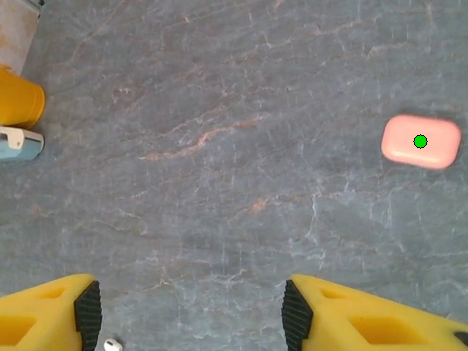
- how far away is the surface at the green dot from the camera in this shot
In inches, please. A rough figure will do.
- roughly 13 inches
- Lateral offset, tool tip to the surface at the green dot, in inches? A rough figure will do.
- right by 8 inches
